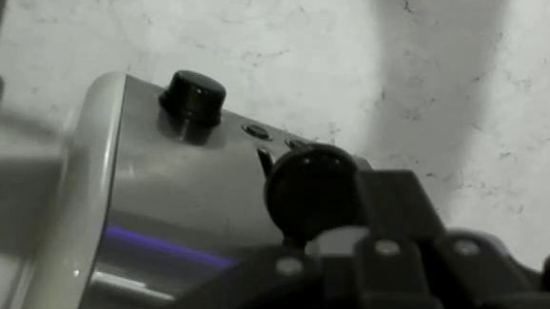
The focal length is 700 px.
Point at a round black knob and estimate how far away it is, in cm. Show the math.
Pixel: (194, 96)
Edge pixels: (167, 88), (221, 107)
Size in pixels = √((221 - 167)² + (107 - 88)²) = 57 px
True size ≈ 2.5 cm
Distance = focal length × true size / size in pixels = 700 × 2.5 / 57 = 30.7 cm
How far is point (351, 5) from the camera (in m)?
0.355
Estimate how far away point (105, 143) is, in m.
0.246
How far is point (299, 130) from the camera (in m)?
0.377
